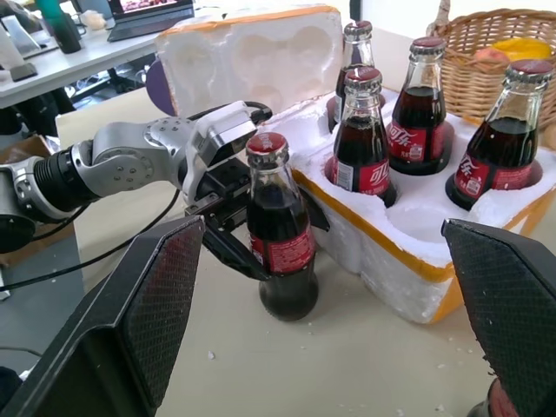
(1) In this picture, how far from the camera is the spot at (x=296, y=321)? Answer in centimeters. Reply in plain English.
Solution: The distance between the lens and the spot at (x=296, y=321) is 31.8 centimeters.
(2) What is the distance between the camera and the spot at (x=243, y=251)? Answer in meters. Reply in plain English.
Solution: The spot at (x=243, y=251) sits 0.270 meters from the camera.
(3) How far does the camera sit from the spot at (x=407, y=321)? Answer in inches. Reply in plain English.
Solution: From where the picture was taken, the spot at (x=407, y=321) is about 11.9 inches away.
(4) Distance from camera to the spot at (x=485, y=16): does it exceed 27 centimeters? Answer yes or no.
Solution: yes
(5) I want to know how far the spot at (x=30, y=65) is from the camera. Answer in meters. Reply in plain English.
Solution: The spot at (x=30, y=65) is at a depth of 1.164 meters.
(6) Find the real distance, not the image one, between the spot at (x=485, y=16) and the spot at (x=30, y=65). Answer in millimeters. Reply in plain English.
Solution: The segment joining the spot at (x=485, y=16) and the spot at (x=30, y=65) has a length of 1340 millimeters.
